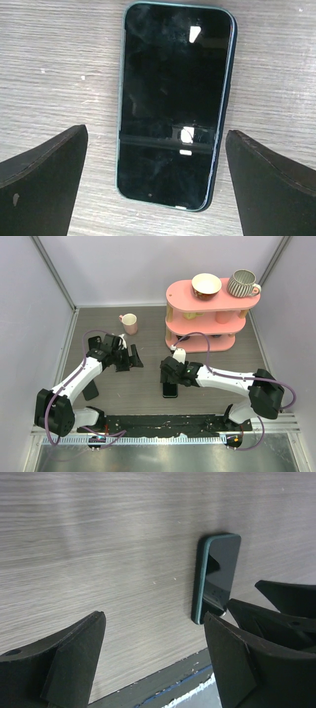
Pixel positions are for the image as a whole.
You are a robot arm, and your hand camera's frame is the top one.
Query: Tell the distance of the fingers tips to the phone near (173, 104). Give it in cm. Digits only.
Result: 4.9
